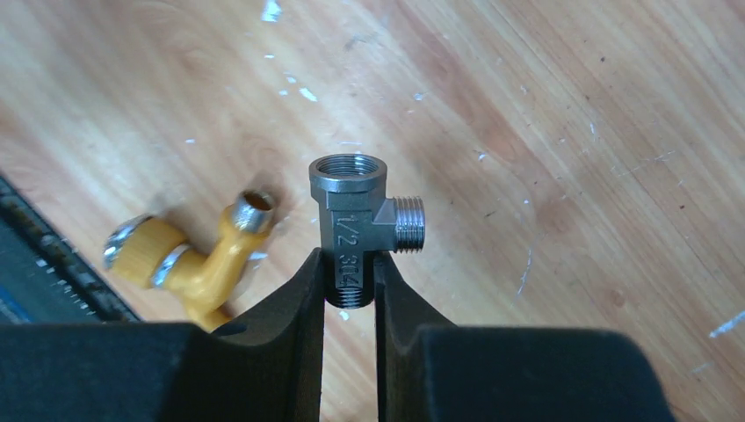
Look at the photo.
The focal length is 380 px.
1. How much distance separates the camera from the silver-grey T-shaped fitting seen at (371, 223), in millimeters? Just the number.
124
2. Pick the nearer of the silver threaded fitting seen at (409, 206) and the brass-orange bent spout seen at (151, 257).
silver threaded fitting
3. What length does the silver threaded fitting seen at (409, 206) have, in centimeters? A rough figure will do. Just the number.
2
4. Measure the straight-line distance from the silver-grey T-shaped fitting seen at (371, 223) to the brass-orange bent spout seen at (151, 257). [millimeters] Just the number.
148
